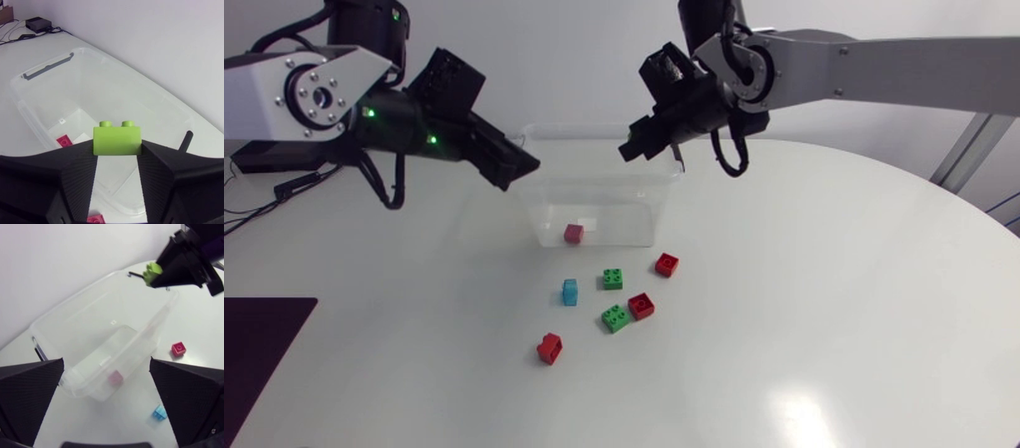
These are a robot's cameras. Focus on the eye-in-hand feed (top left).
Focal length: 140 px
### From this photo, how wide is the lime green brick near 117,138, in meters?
Around 0.018 m

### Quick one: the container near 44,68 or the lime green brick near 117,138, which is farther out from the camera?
The container

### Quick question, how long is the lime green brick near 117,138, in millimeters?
Around 30 mm

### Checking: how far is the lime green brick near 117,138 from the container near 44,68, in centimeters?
Around 23.1 cm

